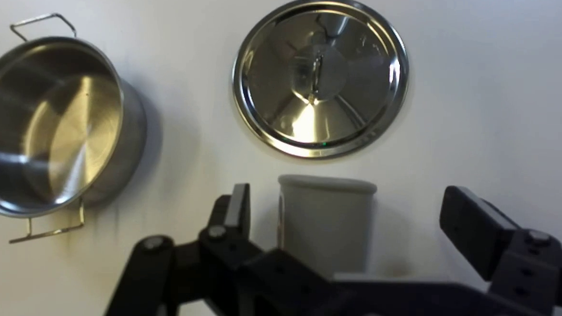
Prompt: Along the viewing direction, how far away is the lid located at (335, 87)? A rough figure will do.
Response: 8 inches.

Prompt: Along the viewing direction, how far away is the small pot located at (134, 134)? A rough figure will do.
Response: 8 inches.

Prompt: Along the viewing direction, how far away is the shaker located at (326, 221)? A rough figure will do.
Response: 6 inches.

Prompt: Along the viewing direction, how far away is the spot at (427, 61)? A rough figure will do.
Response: 8 inches.

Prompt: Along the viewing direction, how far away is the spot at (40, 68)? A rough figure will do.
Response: 8 inches.

